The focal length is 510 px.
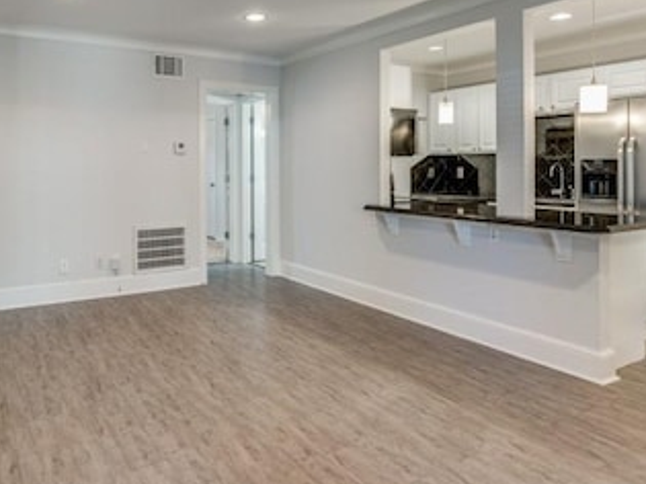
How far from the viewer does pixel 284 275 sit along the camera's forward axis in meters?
5.90

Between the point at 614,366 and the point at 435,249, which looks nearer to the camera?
the point at 614,366

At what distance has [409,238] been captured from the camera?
4.56 meters

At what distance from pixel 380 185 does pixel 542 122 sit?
1944 millimetres

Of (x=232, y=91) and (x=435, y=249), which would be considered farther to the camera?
(x=232, y=91)

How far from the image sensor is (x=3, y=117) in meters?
3.98

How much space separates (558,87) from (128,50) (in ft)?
13.9

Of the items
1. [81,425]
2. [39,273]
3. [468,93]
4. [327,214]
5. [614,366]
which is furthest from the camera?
[468,93]

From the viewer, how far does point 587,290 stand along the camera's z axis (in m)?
3.54

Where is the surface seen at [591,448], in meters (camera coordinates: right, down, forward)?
(1.17, 0.90, 2.78)

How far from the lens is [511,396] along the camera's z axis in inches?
128

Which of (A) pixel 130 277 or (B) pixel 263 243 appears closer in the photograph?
(A) pixel 130 277

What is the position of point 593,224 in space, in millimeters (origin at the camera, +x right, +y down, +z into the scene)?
(1577, -148, 3465)

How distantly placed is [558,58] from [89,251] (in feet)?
17.0

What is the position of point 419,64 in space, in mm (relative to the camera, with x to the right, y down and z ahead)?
(1169, -2279, 6543)

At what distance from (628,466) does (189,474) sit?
1.88 m

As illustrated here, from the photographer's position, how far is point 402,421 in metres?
2.86

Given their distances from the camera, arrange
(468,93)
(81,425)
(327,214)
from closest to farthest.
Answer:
1. (81,425)
2. (327,214)
3. (468,93)

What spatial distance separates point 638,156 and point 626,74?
2.74 feet

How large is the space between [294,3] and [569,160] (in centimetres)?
308

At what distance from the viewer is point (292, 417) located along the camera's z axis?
9.19 feet

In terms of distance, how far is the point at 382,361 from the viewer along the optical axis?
3.62 meters

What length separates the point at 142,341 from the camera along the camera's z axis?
369 cm
